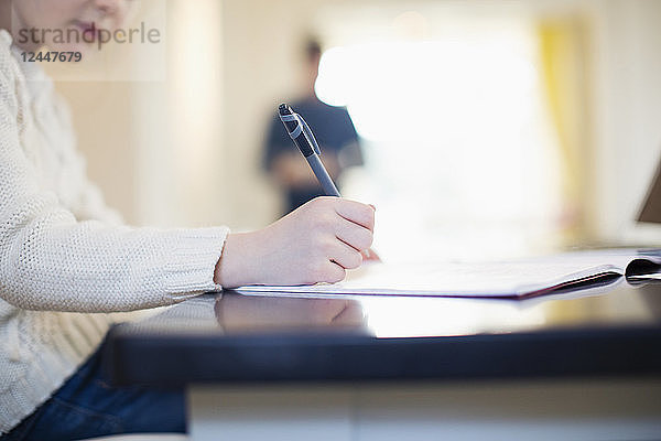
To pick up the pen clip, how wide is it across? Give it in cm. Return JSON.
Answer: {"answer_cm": 0.5}
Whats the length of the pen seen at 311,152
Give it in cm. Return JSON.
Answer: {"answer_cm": 13.5}
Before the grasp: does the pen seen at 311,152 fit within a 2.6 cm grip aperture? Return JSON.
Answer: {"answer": true}
